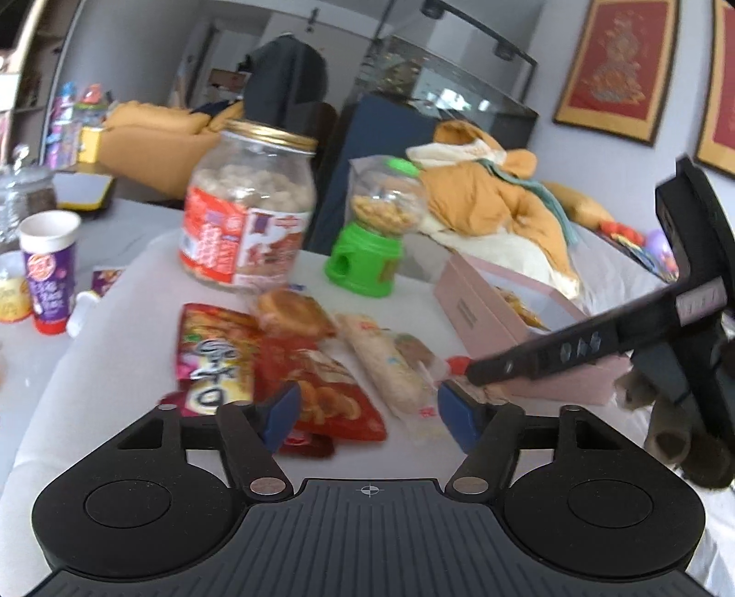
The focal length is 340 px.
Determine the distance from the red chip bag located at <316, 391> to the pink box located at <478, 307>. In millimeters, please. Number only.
213
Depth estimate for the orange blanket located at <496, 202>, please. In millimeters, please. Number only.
1040
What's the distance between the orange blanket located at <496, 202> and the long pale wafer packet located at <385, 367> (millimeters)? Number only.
974
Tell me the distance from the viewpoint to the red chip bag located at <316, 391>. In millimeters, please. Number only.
186
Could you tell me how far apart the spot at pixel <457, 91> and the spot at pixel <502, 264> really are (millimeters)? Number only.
1255
